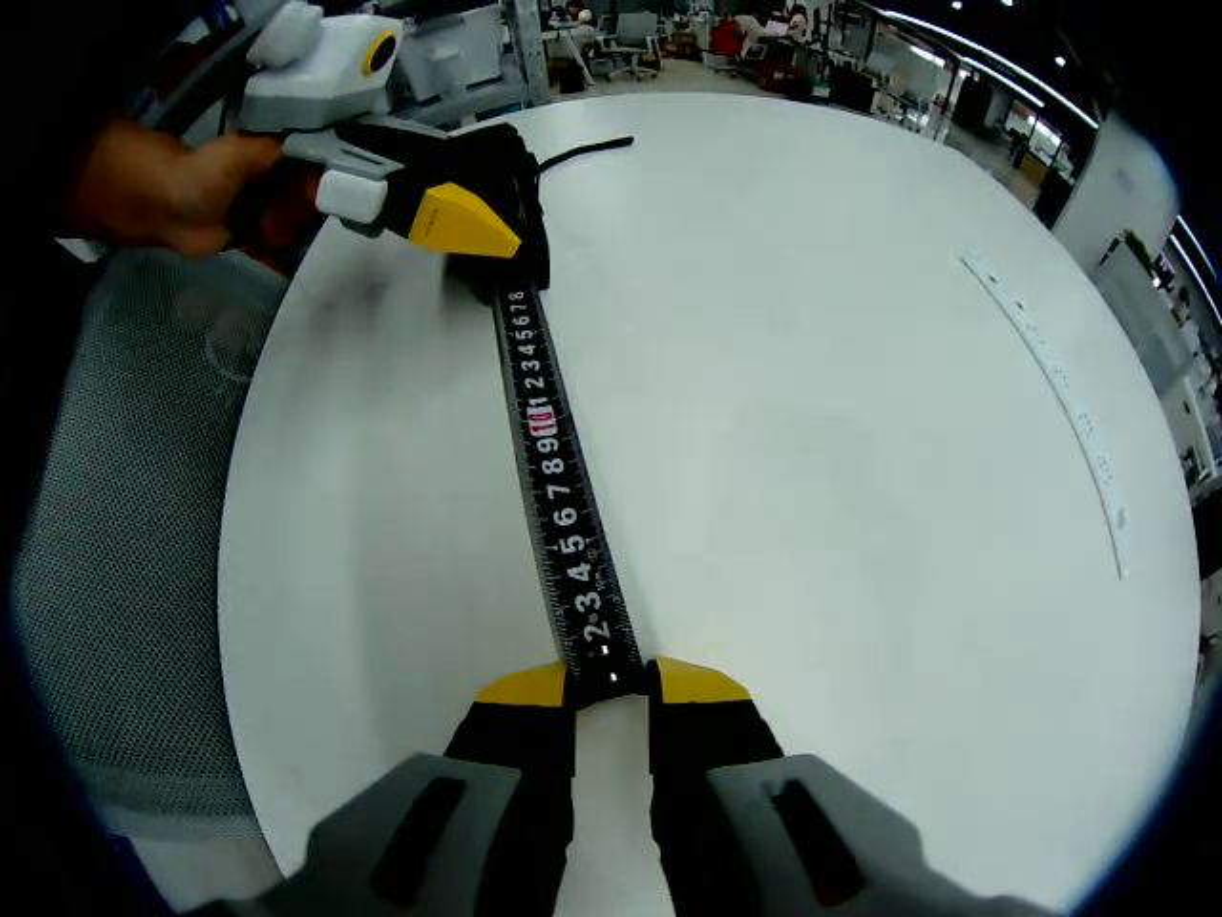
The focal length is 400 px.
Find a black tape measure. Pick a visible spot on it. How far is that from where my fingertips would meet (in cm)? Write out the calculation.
Where the fingertips would meet: at (628, 657), depth ≈ 12.5 cm
Black tape measure: at (592, 625), depth ≈ 11.3 cm
Ahead = object depth − fingertip depth = 11.3 − 12.5 = -1.2 cm
Right of the fingertips ≈ -1.1 cm
Down from the fingertips ≈ -1.7 cm
Distance = √(ahead² + right² + down²) = √((-1.2)² + (-1.1)² + (-1.7)²) = 2.4 cm
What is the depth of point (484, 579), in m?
0.138
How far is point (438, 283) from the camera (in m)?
0.208
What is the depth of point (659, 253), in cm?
20.4
